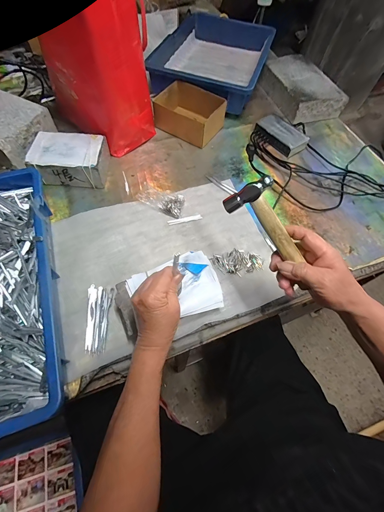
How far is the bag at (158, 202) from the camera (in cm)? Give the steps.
Endpoints: (138, 193), (182, 208)
Real size ≈ 9.9 cm
Size in the image = √((182 - 138)² + (208 - 193)²) = 46 px
Focal length ≈ 250 px
Depth = focal length · real size / size in the image = 250 · 9.9 / 46 = 53.8 cm
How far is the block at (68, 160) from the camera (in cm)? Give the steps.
Endpoints: (25, 155), (109, 162)
Real size ≈ 18.5 cm
Size in the image = √((109 - 25)² + (162 - 155)²) = 84 px
Depth = focal length · real size / size in the image = 250 · 18.5 / 84 = 55.1 cm
